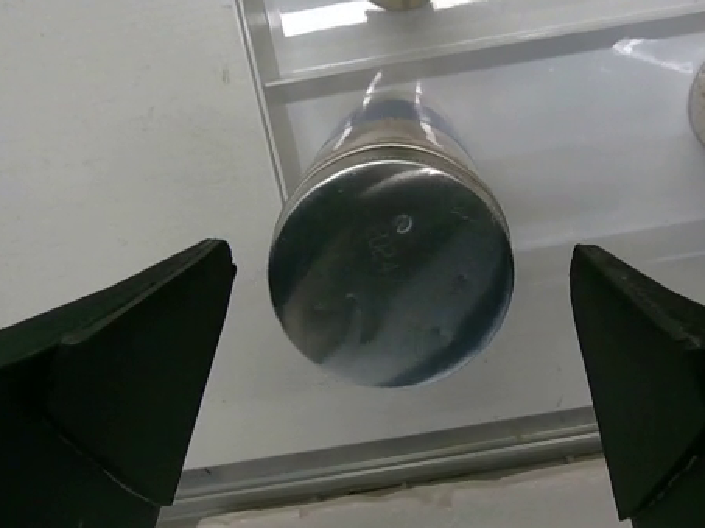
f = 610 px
(1) sideways move needed to align with the tray seen at column 556, row 42? Give it in inches.
Solution: Right 2.6 inches
(2) How big is the gap between the gripper tips and the silver-capped shaker seen at column 391, row 292? Give it in inches.
Solution: Approximately 0.4 inches
